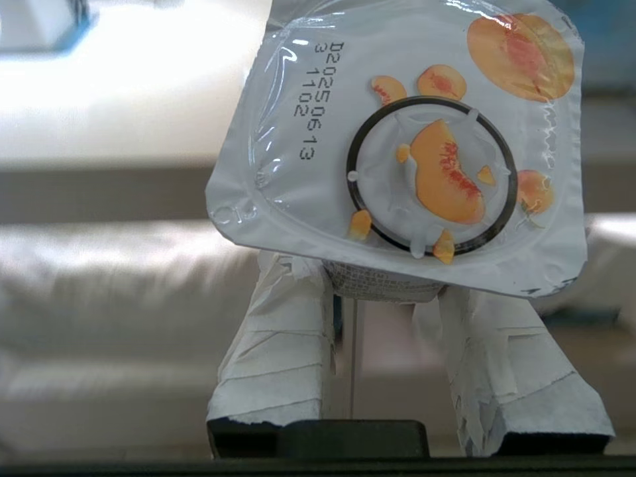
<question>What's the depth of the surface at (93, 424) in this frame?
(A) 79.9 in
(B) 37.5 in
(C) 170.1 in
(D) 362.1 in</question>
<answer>(B)</answer>
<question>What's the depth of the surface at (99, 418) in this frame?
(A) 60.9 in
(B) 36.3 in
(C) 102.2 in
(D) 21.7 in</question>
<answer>(B)</answer>
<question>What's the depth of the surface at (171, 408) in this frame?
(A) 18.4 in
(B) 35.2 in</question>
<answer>(B)</answer>
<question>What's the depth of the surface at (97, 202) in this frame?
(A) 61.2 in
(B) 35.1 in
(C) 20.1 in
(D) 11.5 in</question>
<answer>(C)</answer>
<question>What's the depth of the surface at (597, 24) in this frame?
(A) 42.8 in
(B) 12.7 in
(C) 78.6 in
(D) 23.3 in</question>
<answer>(D)</answer>
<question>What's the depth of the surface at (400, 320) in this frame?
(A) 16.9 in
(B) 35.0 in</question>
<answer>(B)</answer>
